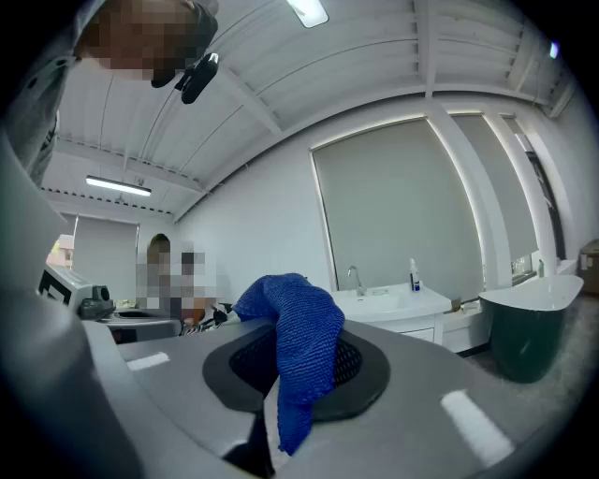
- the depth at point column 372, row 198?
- 1301 millimetres
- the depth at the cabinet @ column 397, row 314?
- 583 millimetres
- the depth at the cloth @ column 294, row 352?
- 61 millimetres
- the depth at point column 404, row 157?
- 1164 millimetres
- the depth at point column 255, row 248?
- 1751 millimetres
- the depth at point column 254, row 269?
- 1726 millimetres
